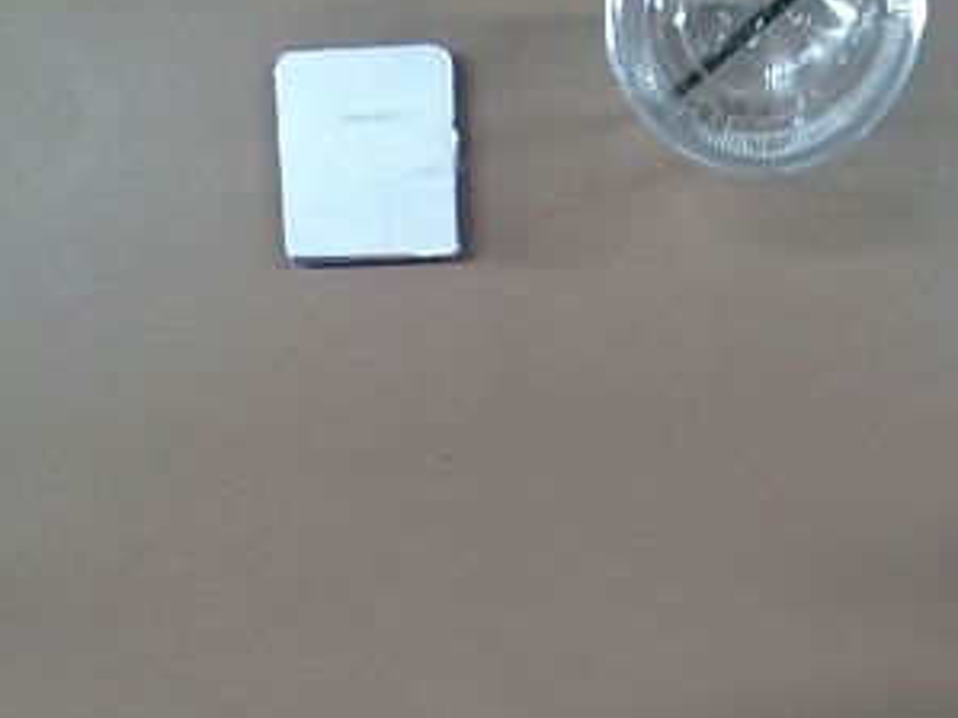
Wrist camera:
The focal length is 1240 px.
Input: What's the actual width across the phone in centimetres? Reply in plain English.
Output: It's about 7.7 centimeters across.
